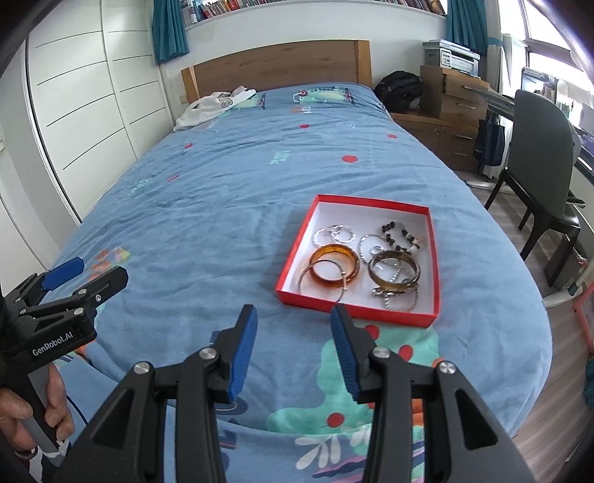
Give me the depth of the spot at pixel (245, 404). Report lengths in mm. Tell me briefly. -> Estimated at 221 mm.
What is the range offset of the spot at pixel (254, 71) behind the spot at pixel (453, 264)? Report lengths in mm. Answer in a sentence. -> That's about 1101 mm.
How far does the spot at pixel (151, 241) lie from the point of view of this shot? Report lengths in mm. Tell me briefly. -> Around 438 mm.
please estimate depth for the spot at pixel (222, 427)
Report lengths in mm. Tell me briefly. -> Estimated at 204 mm.
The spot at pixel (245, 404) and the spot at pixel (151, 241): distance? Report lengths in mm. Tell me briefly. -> 394 mm or so.
